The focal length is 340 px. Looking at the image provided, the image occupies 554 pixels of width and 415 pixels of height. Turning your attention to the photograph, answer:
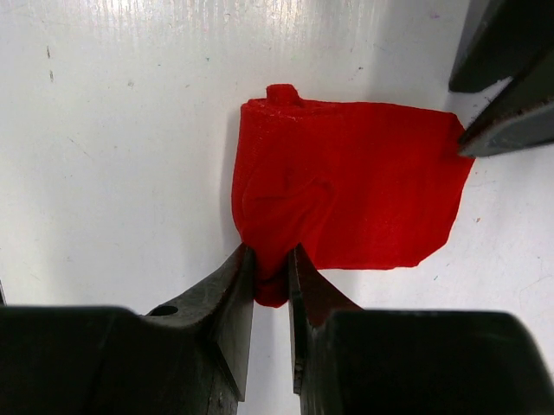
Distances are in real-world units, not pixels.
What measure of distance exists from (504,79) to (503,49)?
1.7 centimetres

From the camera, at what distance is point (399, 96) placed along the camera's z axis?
15.3 centimetres

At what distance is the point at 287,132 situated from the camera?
0.122 m

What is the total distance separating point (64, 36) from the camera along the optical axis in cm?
12.1

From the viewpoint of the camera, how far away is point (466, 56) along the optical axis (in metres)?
0.139

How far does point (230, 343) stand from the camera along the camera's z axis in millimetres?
81

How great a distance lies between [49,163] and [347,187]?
12.2cm

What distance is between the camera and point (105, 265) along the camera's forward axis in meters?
0.154

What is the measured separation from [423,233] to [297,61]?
98 millimetres

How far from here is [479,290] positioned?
205 millimetres

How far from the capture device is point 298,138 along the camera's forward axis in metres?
0.123

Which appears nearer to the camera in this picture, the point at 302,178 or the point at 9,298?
the point at 302,178

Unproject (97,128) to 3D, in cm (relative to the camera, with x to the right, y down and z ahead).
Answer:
(-7.4, -3.1, 13.4)

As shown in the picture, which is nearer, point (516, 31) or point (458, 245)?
point (516, 31)

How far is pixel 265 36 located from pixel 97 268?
0.125m

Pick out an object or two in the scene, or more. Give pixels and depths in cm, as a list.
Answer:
- red sock [346,181]: 14.5 cm

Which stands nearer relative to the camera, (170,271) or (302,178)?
(302,178)

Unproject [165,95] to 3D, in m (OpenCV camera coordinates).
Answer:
(-0.047, -0.044, 0.134)
